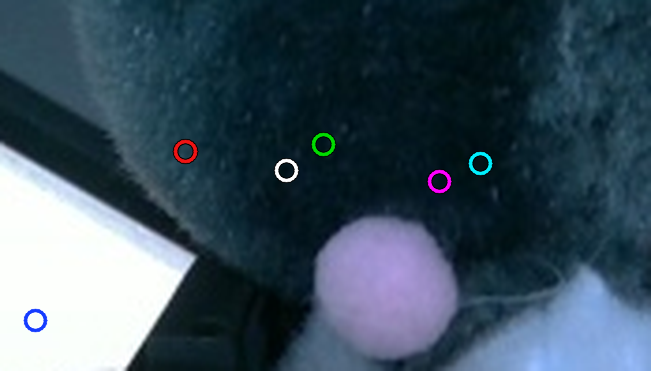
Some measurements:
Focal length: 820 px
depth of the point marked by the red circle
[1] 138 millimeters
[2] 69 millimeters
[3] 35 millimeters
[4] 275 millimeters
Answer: 2
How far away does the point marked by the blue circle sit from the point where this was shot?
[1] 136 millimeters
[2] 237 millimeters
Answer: 2
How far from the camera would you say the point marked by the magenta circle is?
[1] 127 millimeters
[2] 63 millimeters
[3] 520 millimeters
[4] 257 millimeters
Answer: 2
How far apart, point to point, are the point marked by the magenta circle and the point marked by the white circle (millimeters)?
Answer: 13 millimeters
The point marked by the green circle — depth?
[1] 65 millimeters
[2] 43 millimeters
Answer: 1
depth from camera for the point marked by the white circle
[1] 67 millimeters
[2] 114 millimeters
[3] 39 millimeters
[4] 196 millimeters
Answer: 1
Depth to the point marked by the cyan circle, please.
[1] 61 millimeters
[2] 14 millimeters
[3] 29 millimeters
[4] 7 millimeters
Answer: 1
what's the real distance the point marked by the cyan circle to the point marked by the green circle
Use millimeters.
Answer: 12 millimeters
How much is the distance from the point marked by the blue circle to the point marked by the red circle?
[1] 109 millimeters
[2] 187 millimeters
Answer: 2
